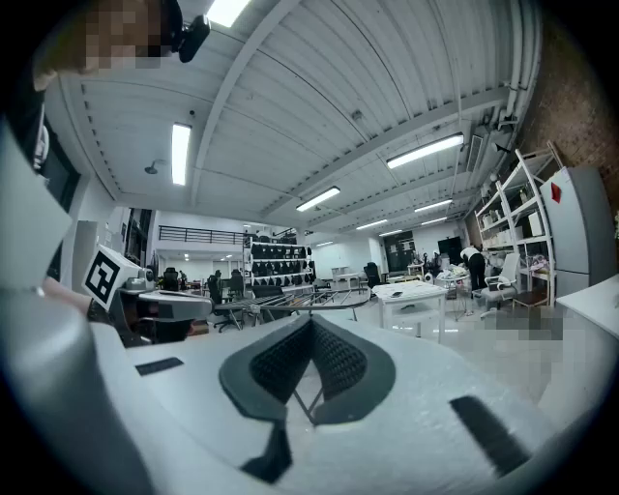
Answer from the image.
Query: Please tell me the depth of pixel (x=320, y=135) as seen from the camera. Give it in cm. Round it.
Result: 184 cm
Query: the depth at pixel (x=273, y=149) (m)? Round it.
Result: 2.00 m
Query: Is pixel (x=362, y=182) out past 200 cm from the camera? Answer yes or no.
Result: Yes
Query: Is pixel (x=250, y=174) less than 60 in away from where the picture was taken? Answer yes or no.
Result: No
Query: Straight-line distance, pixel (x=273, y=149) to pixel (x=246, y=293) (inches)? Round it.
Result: 136 in
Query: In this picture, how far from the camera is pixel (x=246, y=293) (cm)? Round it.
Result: 362 cm
